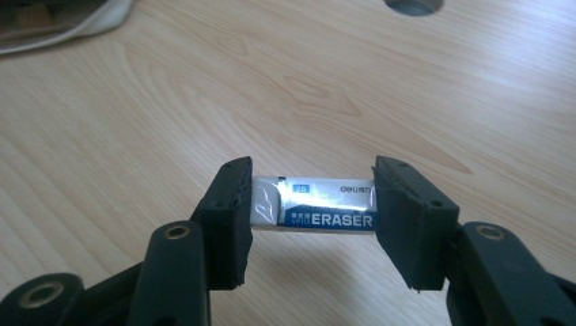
Operator: The spot at [332, 288] — depth?
Robot: Around 14.3 cm
Operator: which is deeper the spot at [56, 113] or the spot at [459, 275]
Robot: The spot at [56, 113]
Operator: How far back from the lens is the spot at [31, 35]?
Robot: Around 23.4 cm
Operator: the spot at [398, 247] further from lens than the spot at [459, 91]
(Y/N)
Robot: N
